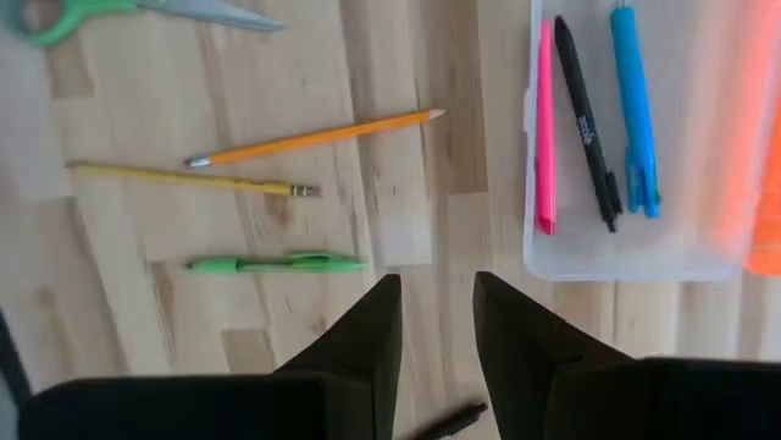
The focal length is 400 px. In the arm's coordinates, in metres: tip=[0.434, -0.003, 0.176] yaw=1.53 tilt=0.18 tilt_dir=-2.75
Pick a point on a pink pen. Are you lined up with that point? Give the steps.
Pink pen: pixel (546, 122)
Where the gripper would land: (431, 196)
Offset right in the image ~ 0.077 m
Offset up in the image ~ 0.052 m
Image right, in the arm's axes = (cos(yaw), sin(yaw)) = (cos(1.53), sin(1.53)) = (0.041, 0.999)
Image up, in the arm's axes = (-sin(yaw), cos(yaw)) = (-0.999, 0.041)
Move = offset right * image right + offset up * image up = 0.077 * (0.041, 0.999) + 0.052 * (-0.999, 0.041) = (-0.049, 0.079) m
New position = tip + move = (0.434, -0.003) + (-0.049, 0.079) = (0.385, 0.076) m
Length of the move = sqrt((-0.049)**2 + 0.079**2) = 0.093 m
Lined up (within 0.02 m)? 0.093 >= 0.02, so no
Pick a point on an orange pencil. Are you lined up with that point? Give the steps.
Orange pencil: pixel (319, 137)
Where the gripper would land: (431, 196)
Offset right in the image ~ -0.079 m
Offset up in the image ~ 0.042 m
Image right, in the arm's axes = (cos(yaw), sin(yaw)) = (cos(1.53), sin(1.53)) = (0.041, 0.999)
Image up, in the arm's axes = (-sin(yaw), cos(yaw)) = (-0.999, 0.041)
Move = offset right * image right + offset up * image up = -0.079 * (0.041, 0.999) + 0.042 * (-0.999, 0.041) = (-0.045, -0.077) m
New position = tip + move = (0.434, -0.003) + (-0.045, -0.077) = (0.389, -0.080) m
Length of the move = sqrt((-0.045)**2 + (-0.077)**2) = 0.089 m
Lined up (within 0.02 m)? 0.089 >= 0.02, so no
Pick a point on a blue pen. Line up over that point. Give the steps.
Blue pen: pixel (635, 111)
Where the gripper would land: (431, 196)
Offset right in the image ~ 0.129 m
Offset up in the image ~ 0.058 m
Image right, in the arm's axes = (cos(yaw), sin(yaw)) = (cos(1.53), sin(1.53)) = (0.041, 0.999)
Image up, in the arm's axes = (-sin(yaw), cos(yaw)) = (-0.999, 0.041)
Move = offset right * image right + offset up * image up = 0.129 * (0.041, 0.999) + 0.058 * (-0.999, 0.041) = (-0.053, 0.131) m
New position = tip + move = (0.434, -0.003) + (-0.053, 0.131) = (0.381, 0.128) m
Length of the move = sqrt((-0.053)**2 + 0.131**2) = 0.141 m
Lined up already (within 0.02 m)? 0.141 >= 0.02, so no
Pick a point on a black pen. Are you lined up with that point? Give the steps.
Black pen: pixel (586, 116)
Where the gripper would land: (431, 196)
Offset right in the image ~ 0.102 m
Offset up in the image ~ 0.056 m
Image right, in the arm's axes = (cos(yaw), sin(yaw)) = (cos(1.53), sin(1.53)) = (0.041, 0.999)
Image up, in the arm's axes = (-sin(yaw), cos(yaw)) = (-0.999, 0.041)
Move = offset right * image right + offset up * image up = 0.102 * (0.041, 0.999) + 0.056 * (-0.999, 0.041) = (-0.052, 0.104) m
New position = tip + move = (0.434, -0.003) + (-0.052, 0.104) = (0.382, 0.101) m
Length of the move = sqrt((-0.052)**2 + 0.104**2) = 0.116 m
Lined up (within 0.02 m)? 0.116 >= 0.02, so no
